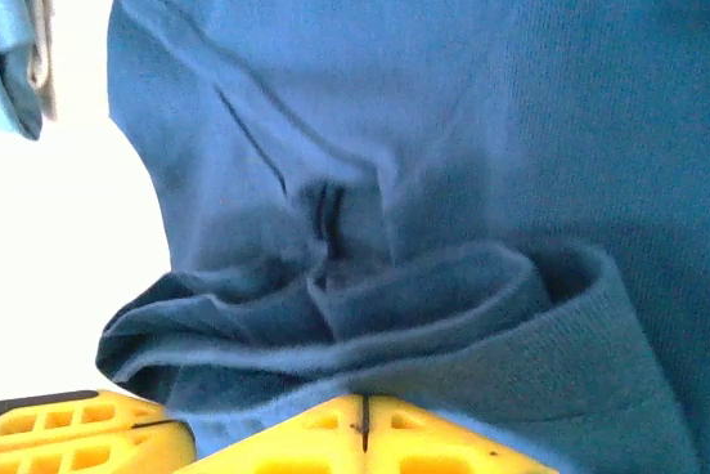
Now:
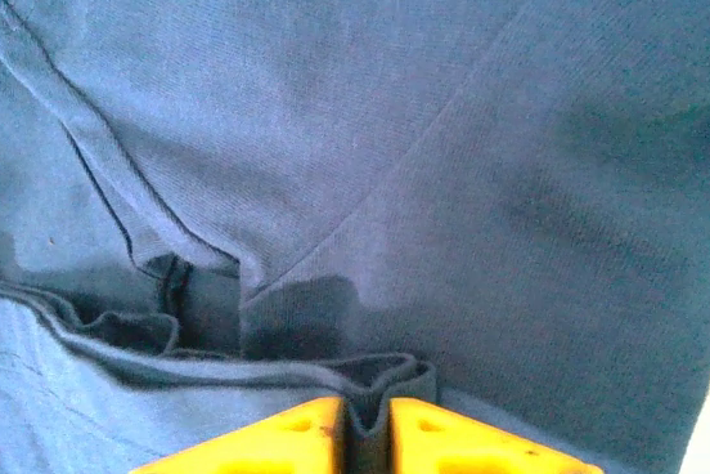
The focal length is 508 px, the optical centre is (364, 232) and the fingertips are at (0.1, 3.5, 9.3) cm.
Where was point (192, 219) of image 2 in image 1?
[328, 134]
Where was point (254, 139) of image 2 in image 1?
[372, 39]
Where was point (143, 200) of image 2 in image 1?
[288, 131]
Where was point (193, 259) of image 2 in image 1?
[338, 174]
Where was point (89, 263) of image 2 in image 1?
[253, 211]
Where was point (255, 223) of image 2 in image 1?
[384, 119]
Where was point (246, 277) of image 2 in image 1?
[384, 177]
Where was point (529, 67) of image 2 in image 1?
out of view
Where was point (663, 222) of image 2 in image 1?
out of view
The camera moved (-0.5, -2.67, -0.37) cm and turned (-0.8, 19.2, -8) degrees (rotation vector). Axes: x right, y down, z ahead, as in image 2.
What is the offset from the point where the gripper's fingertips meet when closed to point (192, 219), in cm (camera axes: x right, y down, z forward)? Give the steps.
In image 1: (328, 134)
Lens distortion: small
With the camera's turn undone = (328, 134) rotated by (0.8, -19.2, 8) degrees = (162, 101)
Disparity in y = 101 - 219 = -118 px
Pixels from centre = 101 - 232 = -131 px
Depth = (focal length * move down - pixels from centre * move ahead) / disparity = (508 * (-2.67) - (-131) * (-0.37)) / (-118) = (-1356.36 - 48.47) / (-118) = -1404.83 / (-118) = 11.9 cm
Right of the camera = (x - centre x) * depth / focal length = (192 - 364) * 11.9 / 508 = -4.0 cm
Down from the camera = (y - centre y) * depth / focal length = (219 - 232) * 11.9 / 508 = -0.3 cm
From the fingertips = (right, down, depth) - fingertips = (-4.0, -0.3, 11.9) - (0.1, 3.5, 9.3) = (-4.1, -3.8, 2.6) cm
Would the fingertips close on that exact spot? no
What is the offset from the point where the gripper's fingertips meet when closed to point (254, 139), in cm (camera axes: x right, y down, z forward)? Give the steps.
In image 1: (372, 39)
Lens distortion: small
With the camera's turn undone = (372, 39) rotated by (0.8, -19.2, 8) degrees = (226, 13)
Disparity in y = 13 - 139 = -126 px
Pixels from centre = 13 - 232 = -219 px
Depth = (focal length * move down - pixels from centre * move ahead) / disparity = (508 * (-2.67) - (-219) * (-0.37)) / (-126) = (-1356.36 - 81.03) / (-126) = -1437.39 / (-126) = 11.4 cm
Right of the camera = (x - centre x) * depth / focal length = (254 - 364) * 11.4 / 508 = -2.5 cm
Down from the camera = (y - centre y) * depth / focal length = (139 - 232) * 11.4 / 508 = -2.1 cm
From the fingertips = (right, down, depth) - fingertips = (-2.5, -2.1, 11.4) - (0.1, 3.5, 9.3) = (-2.6, -5.6, 2.1) cm
Would the fingertips close on that exact spot? no
